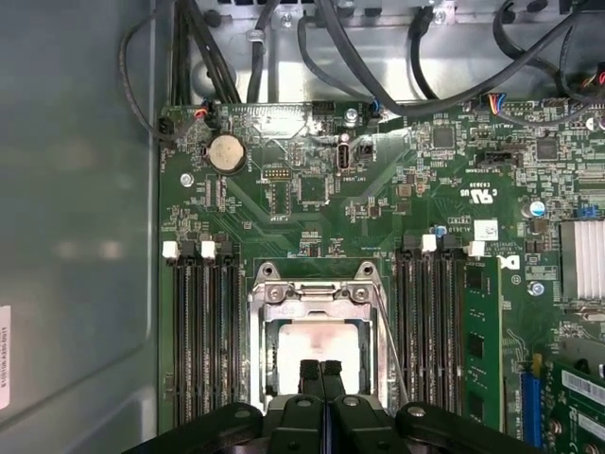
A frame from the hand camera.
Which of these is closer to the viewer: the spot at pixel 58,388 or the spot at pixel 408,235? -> The closer one is the spot at pixel 58,388.
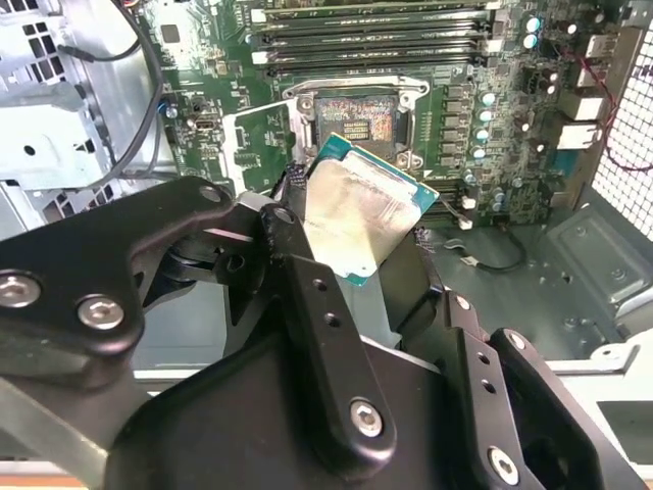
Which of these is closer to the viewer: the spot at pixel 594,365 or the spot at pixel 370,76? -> The closer one is the spot at pixel 594,365.
